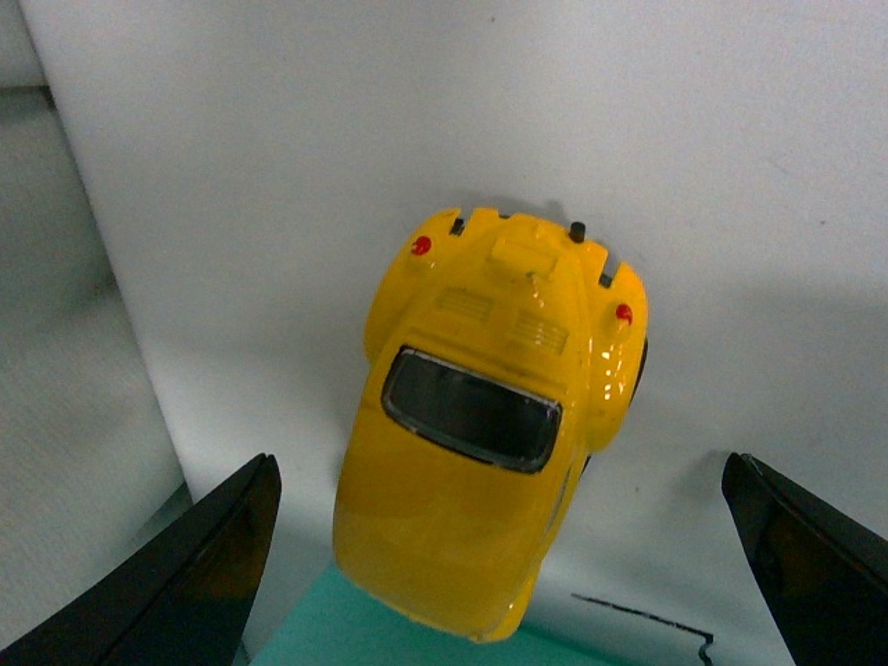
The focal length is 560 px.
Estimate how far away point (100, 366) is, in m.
0.146
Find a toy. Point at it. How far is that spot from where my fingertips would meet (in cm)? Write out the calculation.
Where the fingertips would meet: at (492, 457), depth ≈ 10.2 cm
Toy: at (487, 429), depth ≈ 7.7 cm
Forward = object depth − fingertip depth = 7.7 − 10.2 = -2.5 cm
Right of the fingertips ≈ -0.3 cm
Down from the fingertips ≈ -0.9 cm
Total distance = √(forward² + right² + down²) = √((-2.5)² + (-0.3)² + (-0.9)²) = 2.7 cm
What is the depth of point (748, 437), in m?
0.093
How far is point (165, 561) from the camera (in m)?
0.070
